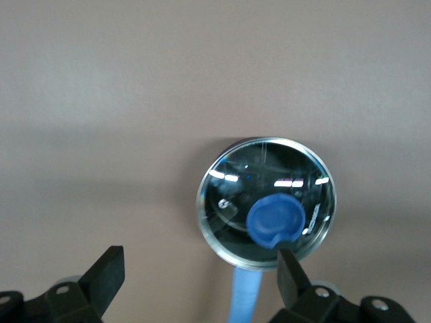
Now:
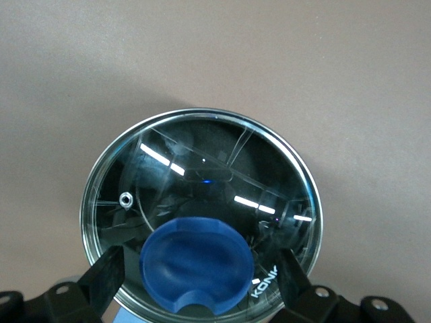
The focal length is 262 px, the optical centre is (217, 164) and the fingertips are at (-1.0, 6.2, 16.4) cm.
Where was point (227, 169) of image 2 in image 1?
[263, 167]
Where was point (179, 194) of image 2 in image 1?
[249, 190]
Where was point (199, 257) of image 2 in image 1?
[275, 216]
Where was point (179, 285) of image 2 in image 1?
[270, 233]
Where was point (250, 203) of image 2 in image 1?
[286, 183]
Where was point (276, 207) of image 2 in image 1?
[303, 180]
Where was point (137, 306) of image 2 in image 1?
[245, 261]
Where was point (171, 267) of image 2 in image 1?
[264, 225]
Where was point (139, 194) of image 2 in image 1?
[229, 198]
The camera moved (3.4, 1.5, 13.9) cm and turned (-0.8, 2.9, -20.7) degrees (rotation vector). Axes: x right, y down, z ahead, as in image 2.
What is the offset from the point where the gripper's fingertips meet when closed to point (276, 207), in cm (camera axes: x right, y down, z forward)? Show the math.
In image 1: (303, 180)
Lens distortion: small
With the camera's turn undone = (303, 180) rotated by (0.8, -2.9, 20.7) degrees = (278, 203)
Disparity in y = 203 - 207 = -4 px, too small to triangulate
Depth by eye: about 22.8 cm
Right of the camera = (x - centre x) * depth / focal length = (276 - 217) * 22.8 / 262 = 5.1 cm
Down from the camera = (y - centre y) * depth / focal length = (207 - 164) * 22.8 / 262 = 3.7 cm
From the fingertips = (right, down, depth) - fingertips = (5.1, 3.7, 22.8) - (-1.0, 6.2, 16.4) = (6.1, -2.5, 6.4) cm
Between the fingers? no
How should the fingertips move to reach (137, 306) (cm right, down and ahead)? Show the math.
In image 1: (245, 261)
Lens distortion: small
With the camera's turn undone = (245, 261) rotated by (0.8, -2.9, 20.7) degrees = (197, 258)
Disparity in x = 197 - 137 = 60 px
Pixels from centre = 197 - 217 = -20 px
Depth = (focal length * move right - pixels from centre * move ahead) / disparity = (262 * 3.4 - (-20) * 13.9) / 60 = (890.8 - (-278)) / 60 = 1168.8 / 60 = 19.5 cm
Right of the camera: about -6.1 cm
Down from the camera: about 10.7 cm
From the fingertips = (right, down, depth) - fingertips = (-6.1, 10.7, 19.5) - (-1.0, 6.2, 16.4) = (-5.1, 4.5, 3.1) cm
Between the fingers? no
